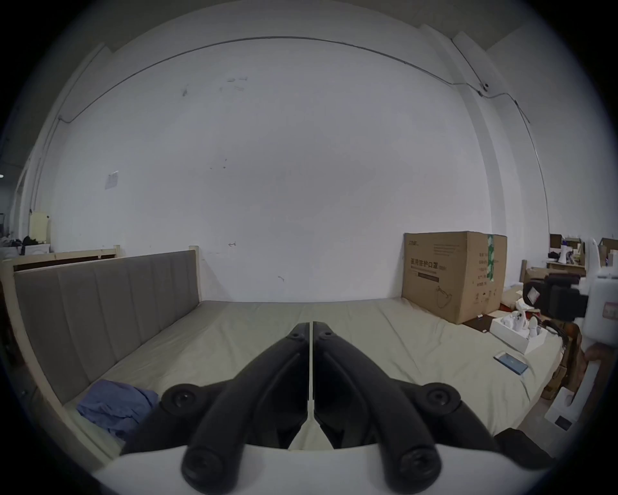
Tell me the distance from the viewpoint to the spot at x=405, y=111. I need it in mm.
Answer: 1258 millimetres
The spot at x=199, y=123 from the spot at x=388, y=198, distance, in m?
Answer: 1.630 metres
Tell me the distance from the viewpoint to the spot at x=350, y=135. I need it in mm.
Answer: 1217 millimetres
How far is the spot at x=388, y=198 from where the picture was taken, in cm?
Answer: 127.1 centimetres
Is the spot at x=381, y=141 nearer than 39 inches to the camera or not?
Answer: nope
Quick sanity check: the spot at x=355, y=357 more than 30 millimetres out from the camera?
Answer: yep
